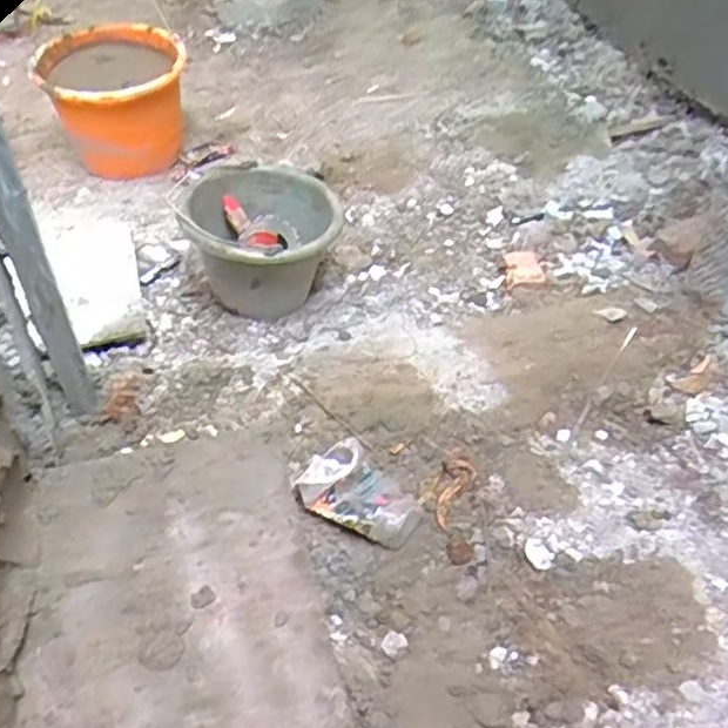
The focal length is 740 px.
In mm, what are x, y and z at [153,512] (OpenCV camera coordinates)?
(-239, 168, 834)

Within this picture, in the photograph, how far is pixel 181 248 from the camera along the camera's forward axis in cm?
126.8

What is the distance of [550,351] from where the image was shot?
1082 mm

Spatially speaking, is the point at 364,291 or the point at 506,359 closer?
the point at 506,359

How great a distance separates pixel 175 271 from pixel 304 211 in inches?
9.28

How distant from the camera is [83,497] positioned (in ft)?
2.765

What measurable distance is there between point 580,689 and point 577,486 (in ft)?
0.826

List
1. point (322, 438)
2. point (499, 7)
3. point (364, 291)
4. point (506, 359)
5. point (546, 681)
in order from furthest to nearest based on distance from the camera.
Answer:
point (499, 7) → point (364, 291) → point (506, 359) → point (322, 438) → point (546, 681)

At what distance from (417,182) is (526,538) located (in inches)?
34.28

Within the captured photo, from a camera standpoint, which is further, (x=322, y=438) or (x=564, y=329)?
(x=564, y=329)

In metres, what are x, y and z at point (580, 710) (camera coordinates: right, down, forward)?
(0.218, 0.349, 0.744)

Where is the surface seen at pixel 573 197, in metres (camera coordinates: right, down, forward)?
(0.405, -0.321, 1.426)

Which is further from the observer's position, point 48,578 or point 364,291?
point 364,291

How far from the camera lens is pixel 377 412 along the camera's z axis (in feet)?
3.266

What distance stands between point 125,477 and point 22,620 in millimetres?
191

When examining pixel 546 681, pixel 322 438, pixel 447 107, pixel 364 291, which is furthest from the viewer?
pixel 447 107

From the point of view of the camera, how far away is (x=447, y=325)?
3.649ft

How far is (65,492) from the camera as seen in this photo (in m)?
0.849

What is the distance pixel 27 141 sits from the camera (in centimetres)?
152.3

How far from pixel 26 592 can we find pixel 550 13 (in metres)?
2.223

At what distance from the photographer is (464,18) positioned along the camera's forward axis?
2.202 meters

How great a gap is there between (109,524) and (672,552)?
2.114 feet

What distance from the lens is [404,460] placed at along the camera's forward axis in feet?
3.121
